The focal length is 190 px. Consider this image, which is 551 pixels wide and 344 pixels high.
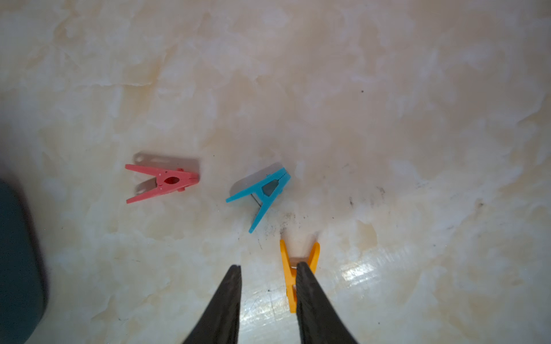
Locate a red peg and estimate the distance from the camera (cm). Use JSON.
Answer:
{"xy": [185, 179], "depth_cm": 14.7}

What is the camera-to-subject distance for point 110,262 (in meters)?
0.162

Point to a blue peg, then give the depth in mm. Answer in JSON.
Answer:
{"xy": [279, 179], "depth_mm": 144}

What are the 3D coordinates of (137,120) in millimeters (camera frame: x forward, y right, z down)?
(165, -113, -37)

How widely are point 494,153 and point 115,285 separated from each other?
12.15 inches

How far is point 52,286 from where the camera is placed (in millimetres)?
166

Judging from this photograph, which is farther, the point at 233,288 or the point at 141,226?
the point at 141,226

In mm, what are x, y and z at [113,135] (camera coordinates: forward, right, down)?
(166, -134, -26)

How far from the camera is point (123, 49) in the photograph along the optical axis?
168mm

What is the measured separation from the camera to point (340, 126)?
149 mm

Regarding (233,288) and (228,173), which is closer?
(233,288)

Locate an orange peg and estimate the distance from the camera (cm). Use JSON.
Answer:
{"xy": [286, 268], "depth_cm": 14.3}

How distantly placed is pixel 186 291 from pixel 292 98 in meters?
0.168

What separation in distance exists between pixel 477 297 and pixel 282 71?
209 mm

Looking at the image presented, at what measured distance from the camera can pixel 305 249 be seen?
0.486 feet

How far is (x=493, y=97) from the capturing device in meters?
0.139

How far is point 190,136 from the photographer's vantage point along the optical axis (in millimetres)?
160

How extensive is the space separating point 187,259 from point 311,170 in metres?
0.120

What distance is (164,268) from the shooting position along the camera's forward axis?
0.158 meters
